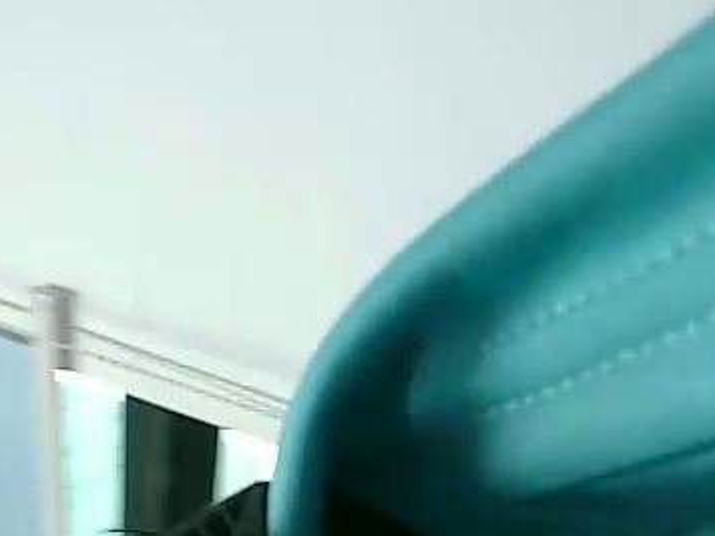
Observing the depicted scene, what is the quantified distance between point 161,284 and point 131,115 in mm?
104

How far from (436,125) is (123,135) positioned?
20.0 centimetres

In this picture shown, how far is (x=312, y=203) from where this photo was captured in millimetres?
522

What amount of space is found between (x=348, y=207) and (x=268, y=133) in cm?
6.4

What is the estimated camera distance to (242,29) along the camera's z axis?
0.519 meters

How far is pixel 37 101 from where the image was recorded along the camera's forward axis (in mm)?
585

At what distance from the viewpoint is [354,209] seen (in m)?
0.512

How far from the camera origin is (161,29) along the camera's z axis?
53.9 centimetres

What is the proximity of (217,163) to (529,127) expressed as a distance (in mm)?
184

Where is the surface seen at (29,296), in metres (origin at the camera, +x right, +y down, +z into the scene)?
(-0.220, 0.019, 0.609)

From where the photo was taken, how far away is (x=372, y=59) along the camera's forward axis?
49.2 centimetres

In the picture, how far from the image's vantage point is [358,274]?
0.514 meters

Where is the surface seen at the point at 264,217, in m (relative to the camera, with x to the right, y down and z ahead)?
(-0.055, -0.029, 0.535)

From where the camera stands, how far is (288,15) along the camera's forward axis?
1.663 ft

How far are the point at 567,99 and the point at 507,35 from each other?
1.72 inches

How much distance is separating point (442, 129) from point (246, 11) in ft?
0.430

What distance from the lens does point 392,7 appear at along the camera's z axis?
0.483 meters

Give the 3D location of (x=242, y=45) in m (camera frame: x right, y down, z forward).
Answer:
(-0.065, -0.124, 0.521)
